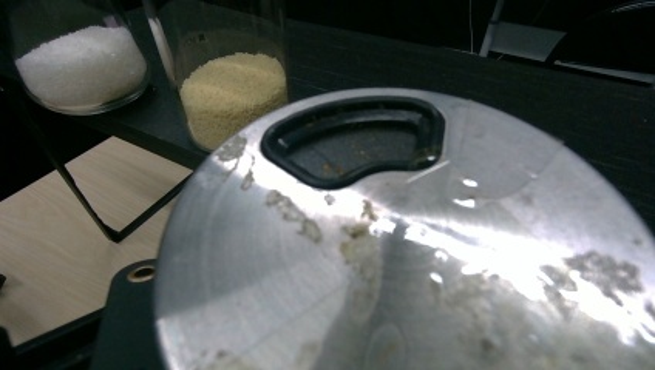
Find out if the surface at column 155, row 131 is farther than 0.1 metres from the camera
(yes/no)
yes
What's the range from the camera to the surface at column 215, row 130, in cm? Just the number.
15.9
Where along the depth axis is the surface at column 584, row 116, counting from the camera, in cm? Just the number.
19.8
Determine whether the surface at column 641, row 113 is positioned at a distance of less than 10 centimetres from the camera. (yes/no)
no
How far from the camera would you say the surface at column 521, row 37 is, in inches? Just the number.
65.2
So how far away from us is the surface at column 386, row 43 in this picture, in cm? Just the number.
27.9
